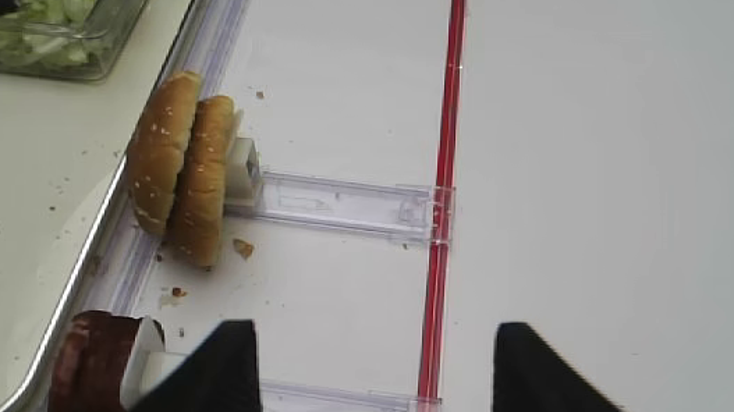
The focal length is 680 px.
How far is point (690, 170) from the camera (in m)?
0.43
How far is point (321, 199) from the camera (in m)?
0.41
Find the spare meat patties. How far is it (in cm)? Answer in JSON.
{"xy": [88, 377], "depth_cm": 28.2}
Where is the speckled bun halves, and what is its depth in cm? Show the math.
Location: (191, 167)
Edge pixels: (168, 243), (190, 72)
Span in pixels = sqrt((190 - 168)^2 + (243 - 72)^2) = 172 px
True span: about 8.8 cm
Depth = focal length * true span / span in pixels = 680 * 8.8 / 172 = 34.8 cm
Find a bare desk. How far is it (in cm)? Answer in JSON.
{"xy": [624, 152], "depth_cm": 43.9}
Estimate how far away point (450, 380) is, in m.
0.34
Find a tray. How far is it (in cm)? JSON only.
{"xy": [11, 401], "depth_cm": 31.3}
